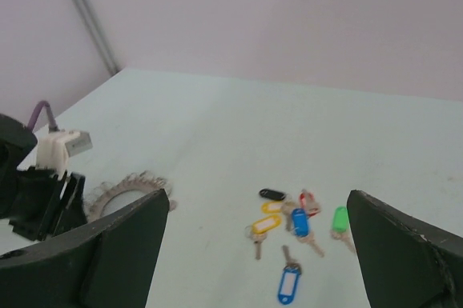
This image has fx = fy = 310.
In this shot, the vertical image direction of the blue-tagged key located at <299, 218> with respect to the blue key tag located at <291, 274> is up.
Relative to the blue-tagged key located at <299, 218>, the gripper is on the left.
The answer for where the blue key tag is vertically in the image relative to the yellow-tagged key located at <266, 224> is down.
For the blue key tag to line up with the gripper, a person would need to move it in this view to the left.
